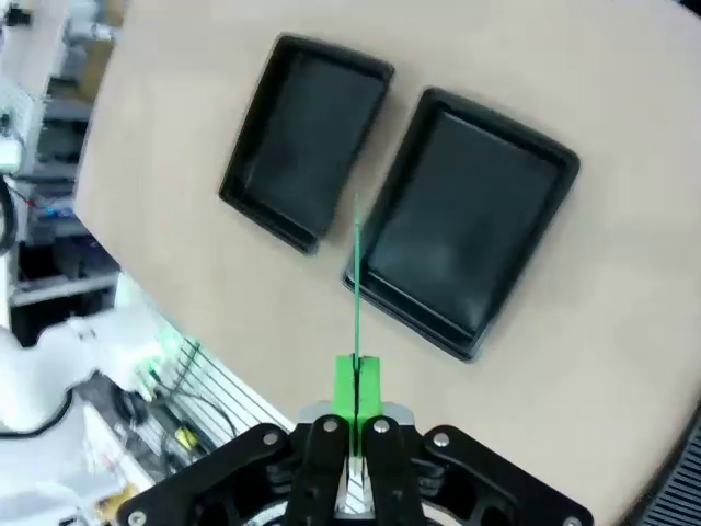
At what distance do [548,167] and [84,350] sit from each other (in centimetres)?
74.9

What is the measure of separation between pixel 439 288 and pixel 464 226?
0.197 ft

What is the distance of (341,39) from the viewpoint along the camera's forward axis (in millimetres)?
351

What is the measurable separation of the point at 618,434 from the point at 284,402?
0.366m

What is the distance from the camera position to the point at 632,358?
0.274 metres

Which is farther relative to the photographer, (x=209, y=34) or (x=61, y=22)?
(x=61, y=22)

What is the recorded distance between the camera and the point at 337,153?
1.213ft

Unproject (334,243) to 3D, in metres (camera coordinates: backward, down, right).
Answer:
(-0.386, -0.029, -0.016)

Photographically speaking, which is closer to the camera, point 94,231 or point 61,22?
point 94,231

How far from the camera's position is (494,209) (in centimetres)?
31.4

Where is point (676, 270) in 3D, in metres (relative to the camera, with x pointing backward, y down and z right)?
(-0.249, -0.002, 0.275)

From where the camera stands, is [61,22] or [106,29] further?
[106,29]

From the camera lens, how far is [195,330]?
0.496 meters

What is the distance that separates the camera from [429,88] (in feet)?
0.962

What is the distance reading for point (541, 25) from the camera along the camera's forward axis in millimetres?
268

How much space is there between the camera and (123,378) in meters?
0.704

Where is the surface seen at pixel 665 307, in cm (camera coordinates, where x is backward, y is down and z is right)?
(-25.7, 3.0, 26.9)

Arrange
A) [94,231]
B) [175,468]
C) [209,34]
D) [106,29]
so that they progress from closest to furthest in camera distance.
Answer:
[209,34] → [94,231] → [175,468] → [106,29]

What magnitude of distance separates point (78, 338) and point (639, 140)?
84.3 cm

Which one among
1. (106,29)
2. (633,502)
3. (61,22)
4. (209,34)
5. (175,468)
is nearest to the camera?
(633,502)

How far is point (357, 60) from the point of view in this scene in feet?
1.042

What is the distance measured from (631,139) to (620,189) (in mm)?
44

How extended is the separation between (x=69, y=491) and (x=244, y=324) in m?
0.791
